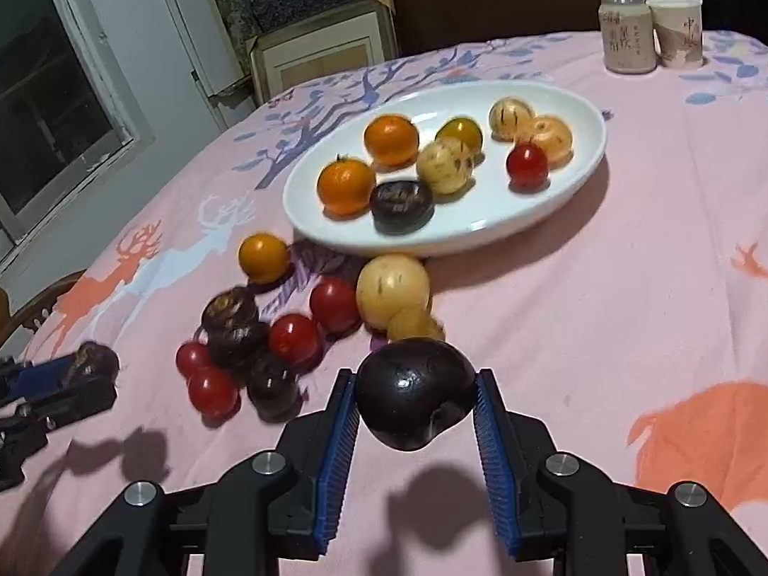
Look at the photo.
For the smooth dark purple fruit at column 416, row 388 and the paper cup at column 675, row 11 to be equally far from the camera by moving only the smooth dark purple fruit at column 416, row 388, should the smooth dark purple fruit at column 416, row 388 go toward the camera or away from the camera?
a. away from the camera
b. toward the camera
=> a.
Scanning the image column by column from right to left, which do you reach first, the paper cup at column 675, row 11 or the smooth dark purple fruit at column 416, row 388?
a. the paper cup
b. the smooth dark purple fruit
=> a.
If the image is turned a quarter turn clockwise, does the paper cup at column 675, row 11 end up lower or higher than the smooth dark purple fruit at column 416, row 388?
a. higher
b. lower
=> b.
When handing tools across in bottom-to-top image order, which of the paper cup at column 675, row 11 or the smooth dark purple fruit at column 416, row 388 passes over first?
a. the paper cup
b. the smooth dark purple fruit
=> b.
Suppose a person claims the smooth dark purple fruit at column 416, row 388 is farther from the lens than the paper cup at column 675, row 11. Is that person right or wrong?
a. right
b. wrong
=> b.
